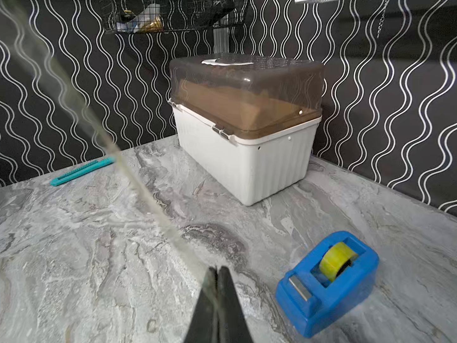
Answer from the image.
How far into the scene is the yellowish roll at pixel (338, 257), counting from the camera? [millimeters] 234 mm.
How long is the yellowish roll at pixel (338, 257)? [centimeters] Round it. 4 cm.
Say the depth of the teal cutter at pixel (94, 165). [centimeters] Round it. 54 cm.
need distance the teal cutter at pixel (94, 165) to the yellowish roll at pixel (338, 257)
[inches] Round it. 22 in.
